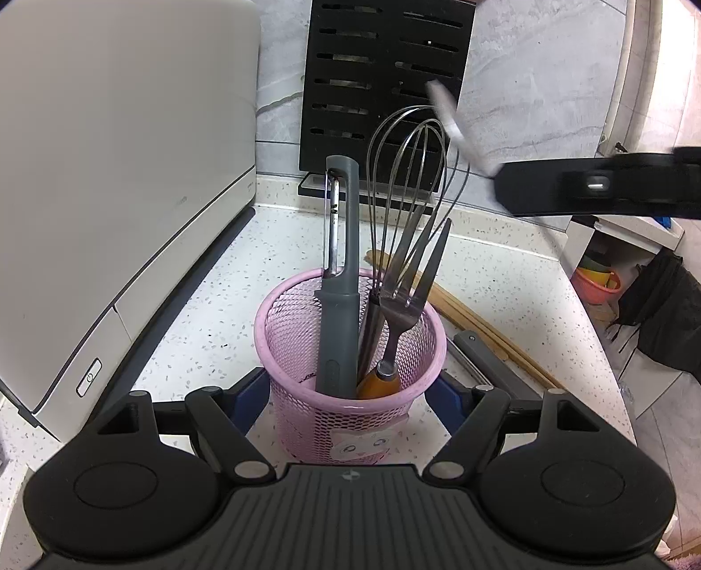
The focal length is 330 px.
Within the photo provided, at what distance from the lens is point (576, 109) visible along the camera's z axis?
304 millimetres

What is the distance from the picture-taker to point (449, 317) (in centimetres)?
30.1

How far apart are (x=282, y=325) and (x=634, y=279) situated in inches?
59.58

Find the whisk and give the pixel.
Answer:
[409, 175]

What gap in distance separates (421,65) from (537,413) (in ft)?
1.063

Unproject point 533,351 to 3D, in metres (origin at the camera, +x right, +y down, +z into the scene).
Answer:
(0.177, 0.063, 0.282)

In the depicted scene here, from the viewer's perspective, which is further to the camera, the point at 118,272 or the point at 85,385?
the point at 118,272

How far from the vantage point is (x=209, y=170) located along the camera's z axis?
0.287 metres

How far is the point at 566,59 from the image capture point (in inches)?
10.54

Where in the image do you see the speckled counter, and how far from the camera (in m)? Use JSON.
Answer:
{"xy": [242, 273], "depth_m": 0.326}

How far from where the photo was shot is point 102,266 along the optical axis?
168mm

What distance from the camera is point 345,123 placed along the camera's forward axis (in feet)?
1.072

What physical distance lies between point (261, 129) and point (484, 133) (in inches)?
11.07

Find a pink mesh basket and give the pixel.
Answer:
[349,424]

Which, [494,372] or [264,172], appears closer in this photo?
[494,372]

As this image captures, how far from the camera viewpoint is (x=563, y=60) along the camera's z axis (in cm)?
27.0

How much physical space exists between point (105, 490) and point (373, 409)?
9.2 centimetres

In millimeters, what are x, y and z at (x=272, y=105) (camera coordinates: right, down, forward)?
(-97, -225, 366)

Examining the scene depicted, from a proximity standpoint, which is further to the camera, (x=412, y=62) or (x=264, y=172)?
(x=264, y=172)

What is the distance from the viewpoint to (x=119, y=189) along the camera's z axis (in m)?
0.169
